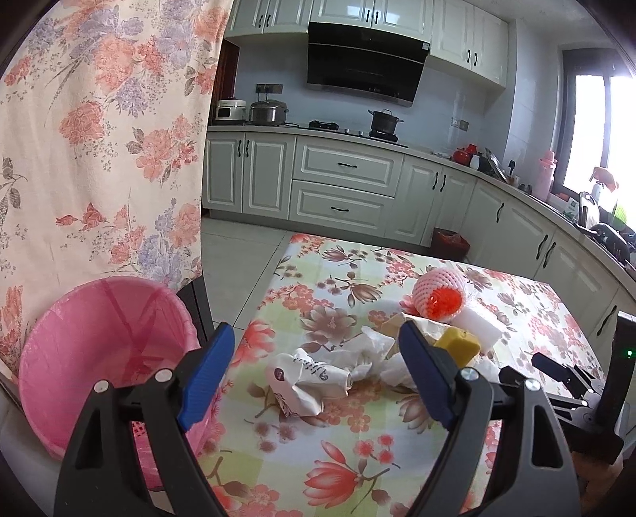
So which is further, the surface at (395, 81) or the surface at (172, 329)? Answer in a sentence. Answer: The farther one is the surface at (395, 81).
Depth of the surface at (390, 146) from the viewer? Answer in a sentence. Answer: It's about 4.8 ft away.
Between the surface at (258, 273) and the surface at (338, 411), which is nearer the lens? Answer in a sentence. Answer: That's the surface at (338, 411).
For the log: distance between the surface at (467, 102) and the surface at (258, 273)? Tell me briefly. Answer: Close to 7.5 ft.
